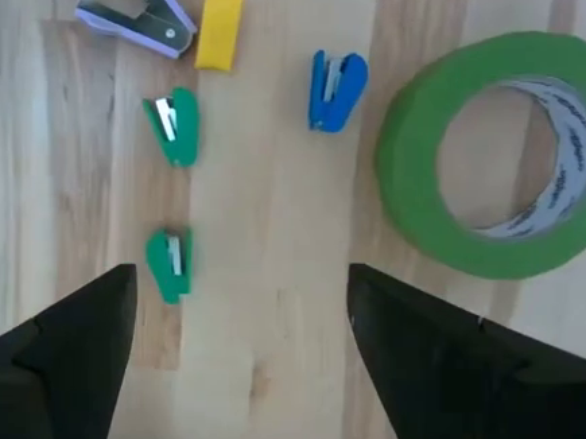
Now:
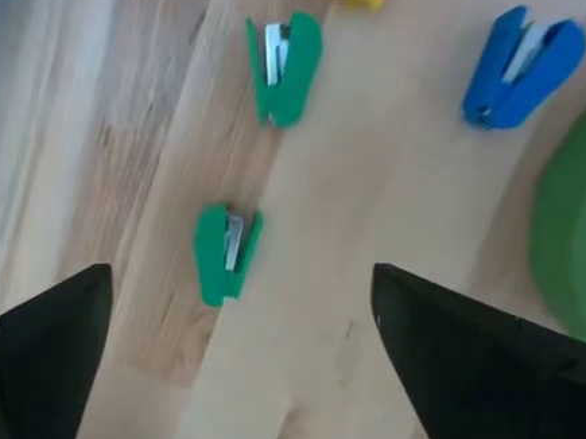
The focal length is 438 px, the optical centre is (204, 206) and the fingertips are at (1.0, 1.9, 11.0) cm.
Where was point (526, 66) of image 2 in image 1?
[335, 88]
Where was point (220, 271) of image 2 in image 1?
[172, 277]
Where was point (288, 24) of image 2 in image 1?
[172, 97]
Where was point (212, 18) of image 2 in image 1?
[119, 102]
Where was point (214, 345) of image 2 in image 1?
[186, 333]
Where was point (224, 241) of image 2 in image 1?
[168, 255]
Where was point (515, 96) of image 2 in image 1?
[333, 109]
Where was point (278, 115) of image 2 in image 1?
[181, 159]
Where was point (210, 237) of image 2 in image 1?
[158, 255]
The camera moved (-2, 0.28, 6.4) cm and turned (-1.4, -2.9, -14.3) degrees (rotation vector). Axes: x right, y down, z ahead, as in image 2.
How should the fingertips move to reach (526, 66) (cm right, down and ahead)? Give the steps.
Same point in image 1: (335, 88)
Lens distortion: small
Corrected for the turn = (335, 88) rotated by (1.4, 2.9, 14.3) degrees = (387, 114)
Disparity in x = 387 − 526 = -139 px
Pixels from centre = 387 − 204 = 183 px
Depth = (focal length × move right − pixels from centre × move ahead) ÷ disparity = (438 × (-2) − 183 × 6.4) ÷ (-139) = (-876 − 1171.2) ÷ (-139) = -2047.2 ÷ (-139) = 14.7 cm
Right of the camera = (x − centre x) × depth ÷ focal length = (526 − 204) × 14.7 ÷ 438 = 10.8 cm
Down from the camera = (y − centre y) × depth ÷ focal length = (66 − 206) × 14.7 ÷ 438 = -4.7 cm
Offset = (right, down, depth) − fingertips = (10.8, -4.7, 14.7) − (1.0, 1.9, 11.0) = (9.8, -6.6, 3.7) cm
Between the fingers? no
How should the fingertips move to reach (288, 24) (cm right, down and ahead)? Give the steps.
Same point in image 1: (172, 97)
Lens distortion: small
Corrected for the turn = (172, 97) rotated by (1.4, 2.9, 14.3) degrees = (223, 84)
Disparity in x = 223 − 288 = -65 px
Pixels from centre = 223 − 204 = 19 px
Depth = (focal length × move right − pixels from centre × move ahead) ÷ disparity = (438 × (-2) − 19 × 6.4) ÷ (-65) = (-876 − 121.6) ÷ (-65) = -997.6 ÷ (-65) = 15.3 cm
Right of the camera = (x − centre x) × depth ÷ focal length = (288 − 204) × 15.3 ÷ 438 = 2.9 cm
Down from the camera = (y − centre y) × depth ÷ focal length = (24 − 206) × 15.3 ÷ 438 = -6.4 cm
Offset = (right, down, depth) − fingertips = (2.9, -6.4, 15.3) − (1.0, 1.9, 11.0) = (1.9, -8.3, 4.3) cm
Between the fingers? no
